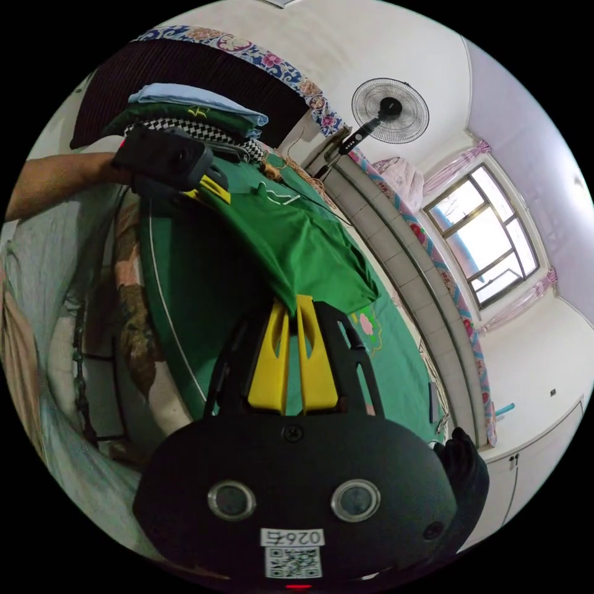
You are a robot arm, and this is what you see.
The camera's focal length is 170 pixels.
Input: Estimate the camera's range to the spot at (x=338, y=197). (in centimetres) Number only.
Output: 153.8
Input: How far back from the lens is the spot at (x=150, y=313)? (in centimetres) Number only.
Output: 20.0
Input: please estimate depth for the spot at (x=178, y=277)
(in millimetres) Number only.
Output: 230
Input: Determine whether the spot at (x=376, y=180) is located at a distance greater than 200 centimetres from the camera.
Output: nope
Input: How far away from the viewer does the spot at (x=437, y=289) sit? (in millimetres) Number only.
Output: 1237
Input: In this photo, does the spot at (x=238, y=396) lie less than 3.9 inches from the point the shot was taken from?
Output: yep
